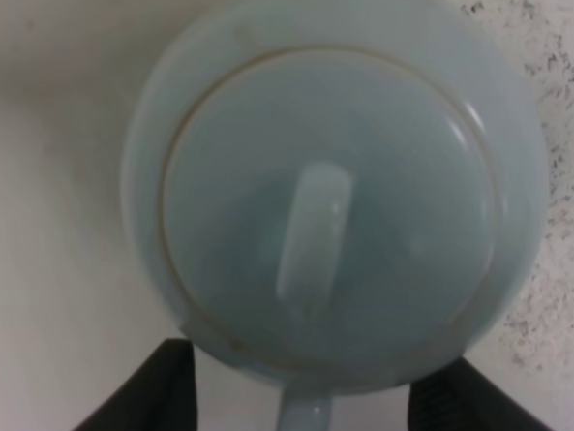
Depth reading at the surface at [16, 266]?
[a] 45 cm [b] 18 cm [c] 28 cm
b
At what distance from the camera does the surface at [396, 418] appear?
[a] 26 cm [b] 17 cm
b
From the camera, how far is the surface at [2, 159]?
[a] 24 cm [b] 49 cm [c] 34 cm [d] 17 cm
d
The surface at [26, 330] and the surface at [549, 294]: which one is nearer to the camera?
[a] the surface at [26, 330] [b] the surface at [549, 294]
b
What depth does the camera see the surface at [33, 282] at?
[a] 55 cm [b] 26 cm [c] 18 cm [d] 38 cm
c
please estimate depth for the surface at [14, 298]
[a] 39 cm [b] 83 cm [c] 18 cm
c
What is the direct line distance between the surface at [2, 159] and the surface at [26, 330]?
[a] 9 cm [b] 2 cm [c] 3 cm [d] 5 cm
d
What's the as-the-crow-flies distance from the surface at [396, 418] to the surface at [14, 298]?
[a] 20 cm [b] 12 cm [c] 7 cm [d] 4 cm
b
